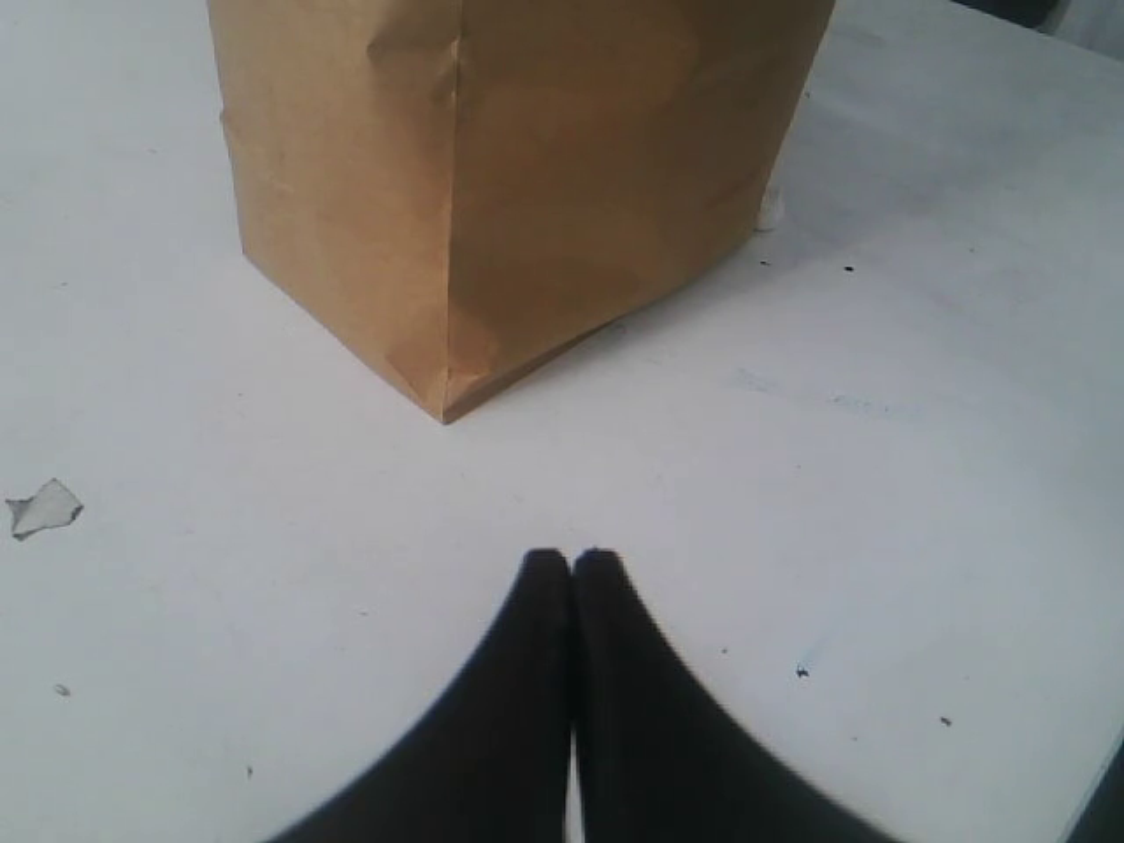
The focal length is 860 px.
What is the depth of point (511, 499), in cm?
29.5
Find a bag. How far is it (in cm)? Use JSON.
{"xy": [475, 180], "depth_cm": 25.4}
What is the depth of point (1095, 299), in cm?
44.4
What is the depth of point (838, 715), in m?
0.256
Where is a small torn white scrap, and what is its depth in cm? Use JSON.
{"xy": [53, 510], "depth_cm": 26.6}
